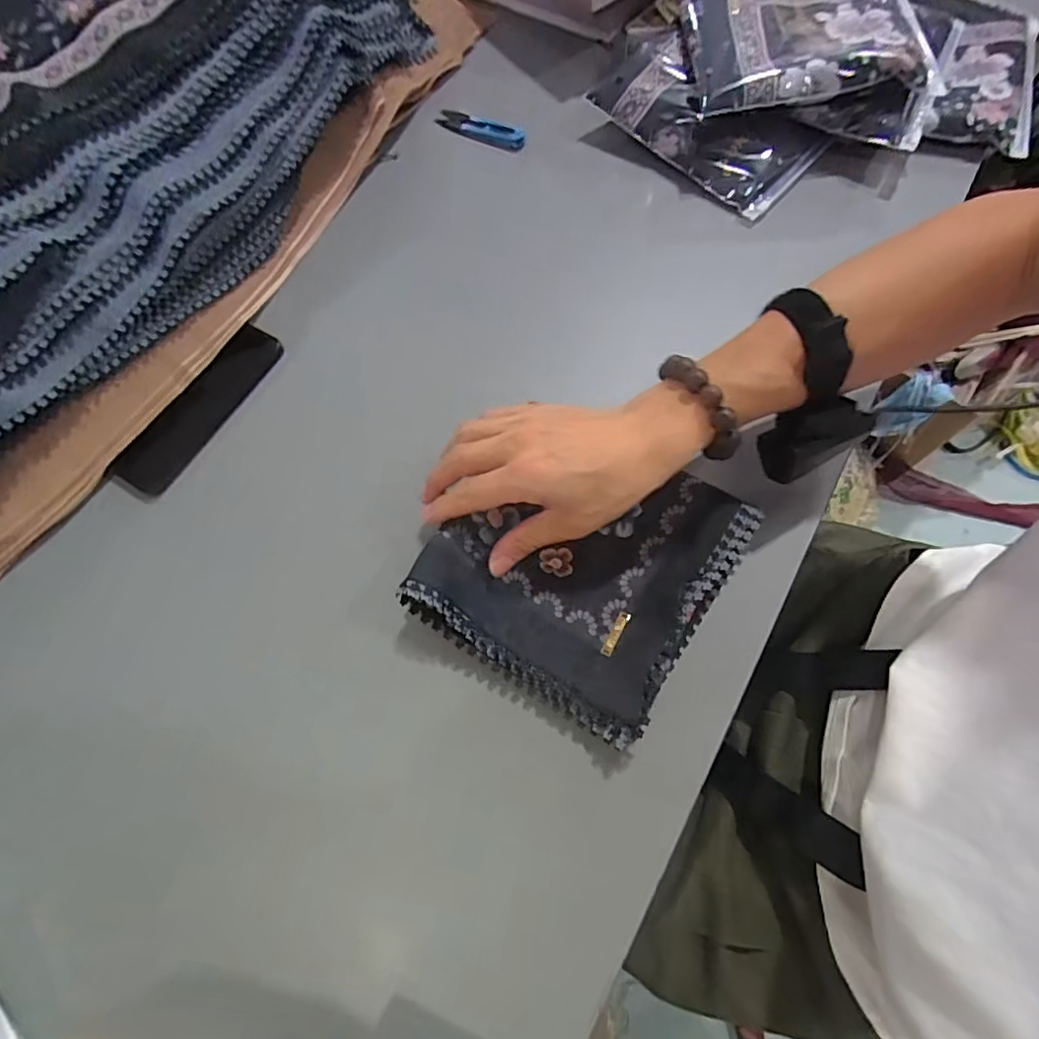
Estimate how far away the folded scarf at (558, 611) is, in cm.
37.1
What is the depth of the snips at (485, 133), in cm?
55.2
